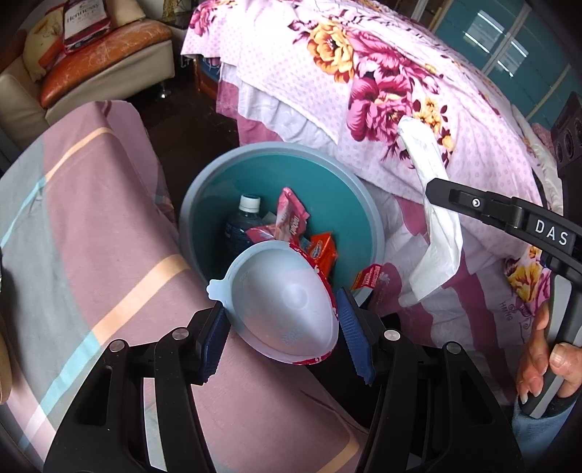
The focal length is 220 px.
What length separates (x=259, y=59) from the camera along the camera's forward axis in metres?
0.320

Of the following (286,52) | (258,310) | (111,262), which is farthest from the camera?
(286,52)

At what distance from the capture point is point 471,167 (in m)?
0.197

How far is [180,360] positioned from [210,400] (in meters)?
0.094

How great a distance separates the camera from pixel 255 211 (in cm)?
33.4

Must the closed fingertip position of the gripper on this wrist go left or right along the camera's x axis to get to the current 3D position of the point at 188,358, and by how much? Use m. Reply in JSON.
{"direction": "left", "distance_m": 0.034}

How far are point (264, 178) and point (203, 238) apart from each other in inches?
5.04

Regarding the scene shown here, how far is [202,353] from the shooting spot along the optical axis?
0.222 feet

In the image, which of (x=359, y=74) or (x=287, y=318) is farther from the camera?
(x=359, y=74)

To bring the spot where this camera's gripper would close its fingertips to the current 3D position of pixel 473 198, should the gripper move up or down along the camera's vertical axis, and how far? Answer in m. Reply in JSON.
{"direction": "up", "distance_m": 0.058}

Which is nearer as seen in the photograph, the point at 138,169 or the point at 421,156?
the point at 421,156

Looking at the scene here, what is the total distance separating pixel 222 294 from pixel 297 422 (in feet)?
0.389

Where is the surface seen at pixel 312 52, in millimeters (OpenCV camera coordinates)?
(43, -288, 259)

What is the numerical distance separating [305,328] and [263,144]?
0.238 m

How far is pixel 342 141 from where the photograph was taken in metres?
0.307

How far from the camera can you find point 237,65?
354 millimetres

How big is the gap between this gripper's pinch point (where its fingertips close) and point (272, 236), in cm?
18.5

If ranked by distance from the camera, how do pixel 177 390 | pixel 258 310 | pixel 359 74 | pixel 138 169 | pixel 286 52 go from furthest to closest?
pixel 138 169
pixel 286 52
pixel 359 74
pixel 258 310
pixel 177 390

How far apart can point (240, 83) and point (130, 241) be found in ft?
1.494

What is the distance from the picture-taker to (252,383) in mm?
129

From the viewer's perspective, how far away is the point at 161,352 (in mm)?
61

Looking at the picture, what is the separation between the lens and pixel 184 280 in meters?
0.149

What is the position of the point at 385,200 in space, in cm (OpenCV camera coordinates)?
(16.8, -6.1, 34.3)

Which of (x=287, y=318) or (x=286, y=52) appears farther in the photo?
(x=286, y=52)

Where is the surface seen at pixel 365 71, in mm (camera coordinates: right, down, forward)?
(110, -224, 228)

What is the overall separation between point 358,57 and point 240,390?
1.280 feet

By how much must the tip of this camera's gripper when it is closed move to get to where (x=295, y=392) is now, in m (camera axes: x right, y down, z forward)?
(0.008, 0.080, 0.006)
